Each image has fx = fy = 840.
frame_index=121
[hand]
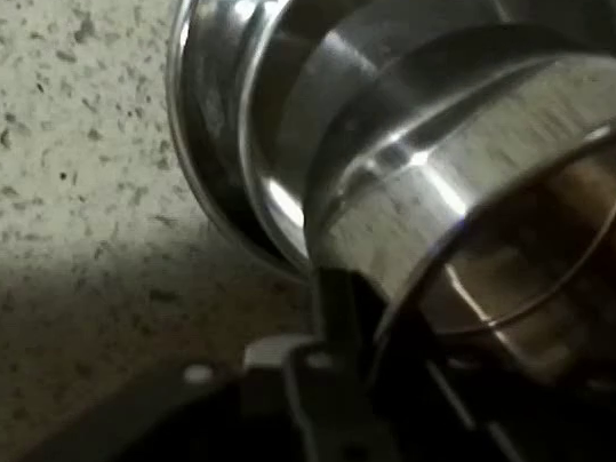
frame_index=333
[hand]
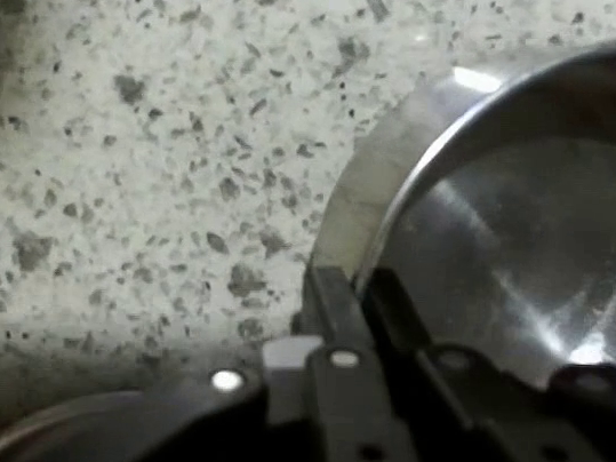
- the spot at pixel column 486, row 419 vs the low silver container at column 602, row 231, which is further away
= low silver container at column 602, row 231
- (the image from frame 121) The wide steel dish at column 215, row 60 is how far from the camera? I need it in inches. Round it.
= 9
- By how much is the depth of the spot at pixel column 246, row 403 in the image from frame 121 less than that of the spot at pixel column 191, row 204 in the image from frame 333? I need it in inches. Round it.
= 4
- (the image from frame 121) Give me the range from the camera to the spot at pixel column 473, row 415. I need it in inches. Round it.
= 5
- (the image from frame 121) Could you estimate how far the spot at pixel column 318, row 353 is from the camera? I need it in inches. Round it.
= 5
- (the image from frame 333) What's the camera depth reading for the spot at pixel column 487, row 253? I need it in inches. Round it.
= 8
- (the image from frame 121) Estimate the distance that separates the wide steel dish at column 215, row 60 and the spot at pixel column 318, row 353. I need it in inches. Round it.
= 5
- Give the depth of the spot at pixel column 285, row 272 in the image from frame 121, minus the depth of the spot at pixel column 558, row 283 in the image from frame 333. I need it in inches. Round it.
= 2
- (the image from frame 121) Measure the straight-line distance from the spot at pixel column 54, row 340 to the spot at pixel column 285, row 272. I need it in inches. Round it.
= 3
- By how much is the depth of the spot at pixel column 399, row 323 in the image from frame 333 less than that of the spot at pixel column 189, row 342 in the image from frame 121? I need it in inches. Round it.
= 5
